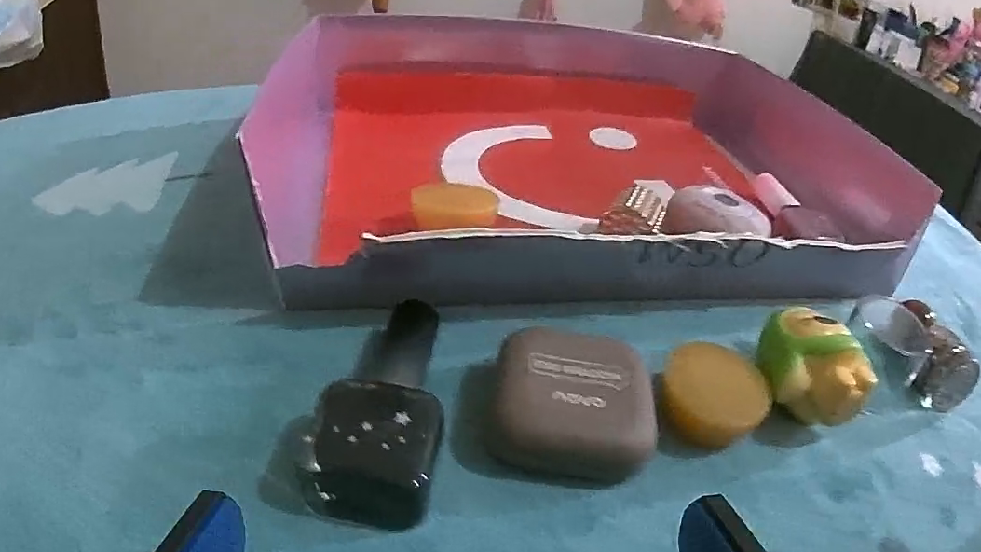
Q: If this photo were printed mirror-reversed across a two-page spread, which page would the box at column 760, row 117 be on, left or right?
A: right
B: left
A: B
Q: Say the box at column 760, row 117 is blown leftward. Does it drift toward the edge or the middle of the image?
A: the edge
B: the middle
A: B
